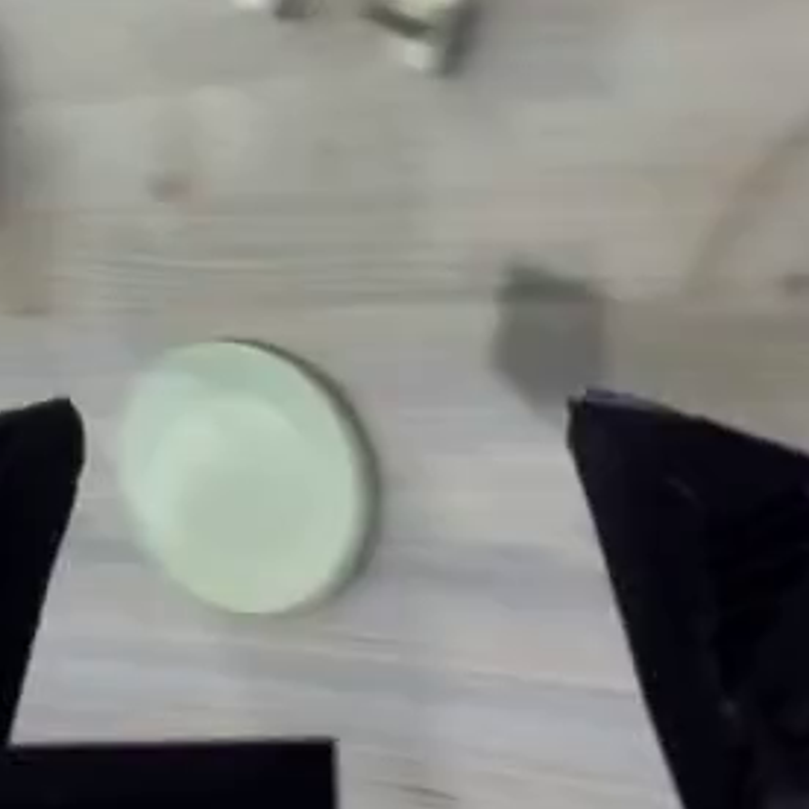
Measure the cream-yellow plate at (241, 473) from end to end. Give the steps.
Physical size ≈ 11.7 cm
Endpoints: (247, 341), (247, 614)
Apparent size = 614 - 341 = 273 px
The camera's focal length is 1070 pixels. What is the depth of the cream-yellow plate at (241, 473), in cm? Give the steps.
Depth = focal length · physical size / apparent size = 1070 · 11.7 / 273 = 45.9 cm
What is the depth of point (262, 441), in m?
0.45
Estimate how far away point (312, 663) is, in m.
0.45
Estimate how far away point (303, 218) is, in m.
0.43
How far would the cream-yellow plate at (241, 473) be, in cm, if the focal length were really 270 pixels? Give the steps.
Depth = focal length · physical size / apparent size = 270 · 11.7 / 273 = 11.6 cm
